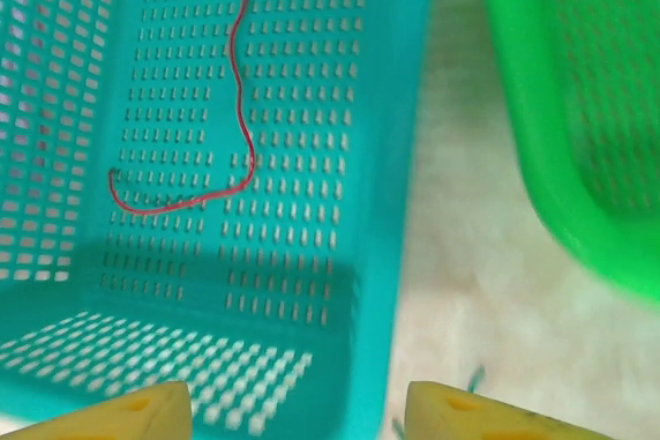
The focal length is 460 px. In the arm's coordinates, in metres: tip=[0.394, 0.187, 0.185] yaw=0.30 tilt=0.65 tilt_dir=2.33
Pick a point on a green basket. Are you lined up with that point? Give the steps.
Green basket: at (576, 16)
Spot straight below the gripper: (362, 356)
Error right in the picture ≈ 0.103 m
Error up in the picture ≈ 0.170 m
Picture right, in the arm's axes = (cos(yaw), sin(yaw)) = (cos(0.30), sin(0.30)) = (0.955, 0.296)
Picture up, in the arm's axes = (-sin(yaw), cos(yaw)) = (-0.296, 0.955)
Move = error right * picture right + error up * picture up = 0.103 * (0.955, 0.296) + 0.170 * (-0.296, 0.955) = (0.048, 0.193) m
Goal = tip + move = (0.394, 0.187) + (0.048, 0.193) = (0.442, 0.380) m
Length of the move = sqrt(0.048^2 + 0.193^2) = 0.199 m
Lined up (within 0.02 m)? 0.199 >= 0.02, so no
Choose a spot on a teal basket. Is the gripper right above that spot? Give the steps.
Teal basket: at (81, 62)
Spot straight below the gripper: (362, 356)
Error right in the picture ≈ -0.203 m
Error up in the picture ≈ 0.180 m
Picture right, in the arm's axes = (cos(yaw), sin(yaw)) = (cos(0.30), sin(0.30)) = (0.955, 0.296)
Picture up, in the arm's axes = (-sin(yaw), cos(yaw)) = (-0.296, 0.955)
Move = error right * picture right + error up * picture up = -0.203 * (0.955, 0.296) + 0.180 * (-0.296, 0.955) = (-0.247, 0.112) m
Goal = tip + move = (0.394, 0.187) + (-0.247, 0.112) = (0.147, 0.299) m
Length of the move = sqrt((-0.247)^2 + 0.112^2) = 0.271 m
Lined up (within 0.02 m)? 0.271 >= 0.02, so no
